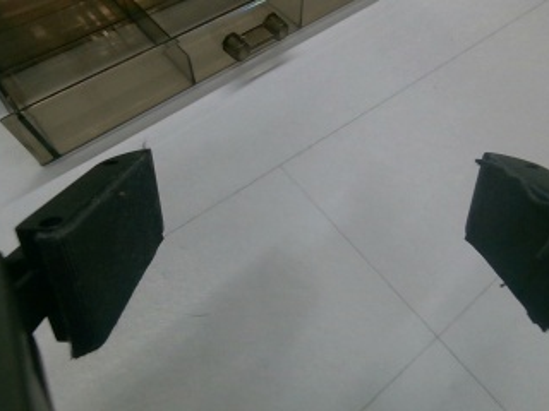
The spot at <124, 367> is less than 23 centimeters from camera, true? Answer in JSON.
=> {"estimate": true}
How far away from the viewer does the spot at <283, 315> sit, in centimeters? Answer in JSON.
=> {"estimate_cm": 13.1}
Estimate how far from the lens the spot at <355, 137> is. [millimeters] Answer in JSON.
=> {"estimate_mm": 170}
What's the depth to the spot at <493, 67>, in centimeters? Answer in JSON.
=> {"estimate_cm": 19.2}
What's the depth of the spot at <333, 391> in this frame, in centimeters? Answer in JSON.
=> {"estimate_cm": 12.0}
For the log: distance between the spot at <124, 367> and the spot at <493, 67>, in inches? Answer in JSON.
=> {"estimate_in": 8.7}
